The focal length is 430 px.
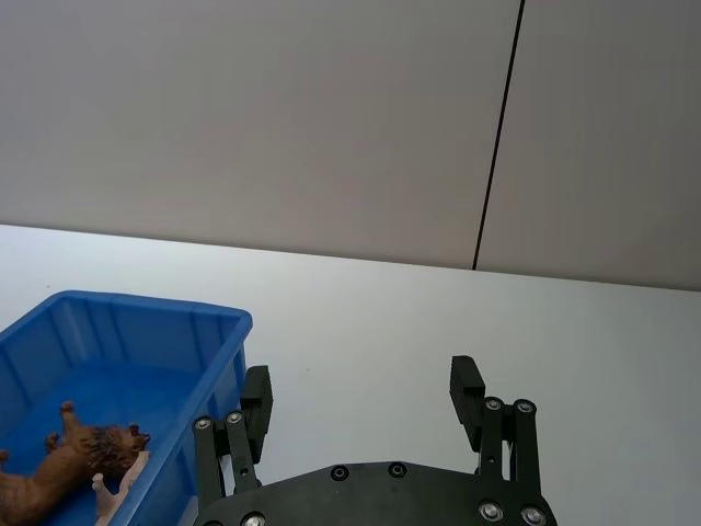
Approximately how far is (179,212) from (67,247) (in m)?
0.16

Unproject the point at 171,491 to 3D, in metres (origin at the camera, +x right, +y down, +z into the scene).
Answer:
(-0.106, 0.136, 0.254)

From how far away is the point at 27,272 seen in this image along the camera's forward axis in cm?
53.0

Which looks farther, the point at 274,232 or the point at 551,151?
the point at 274,232

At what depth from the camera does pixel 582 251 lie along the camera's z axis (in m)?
0.53

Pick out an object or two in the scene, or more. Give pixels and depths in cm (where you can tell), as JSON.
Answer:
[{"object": "box", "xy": [207, 341], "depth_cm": 36.4}, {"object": "pink doll", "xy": [116, 492]}]

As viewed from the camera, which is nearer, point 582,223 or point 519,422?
point 519,422

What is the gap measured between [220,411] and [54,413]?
0.14 metres

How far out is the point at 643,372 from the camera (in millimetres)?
404

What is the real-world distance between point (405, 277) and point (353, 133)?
187 mm

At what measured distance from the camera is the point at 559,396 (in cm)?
37.7

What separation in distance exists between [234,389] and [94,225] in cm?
44.1

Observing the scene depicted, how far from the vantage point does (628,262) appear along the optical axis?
1.724 ft

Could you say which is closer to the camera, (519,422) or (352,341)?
(519,422)

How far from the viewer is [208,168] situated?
565 millimetres

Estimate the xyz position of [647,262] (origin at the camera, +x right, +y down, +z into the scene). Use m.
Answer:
(0.364, -0.001, 0.521)

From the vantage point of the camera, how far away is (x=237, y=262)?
0.57m

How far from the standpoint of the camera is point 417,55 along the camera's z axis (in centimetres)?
45.9
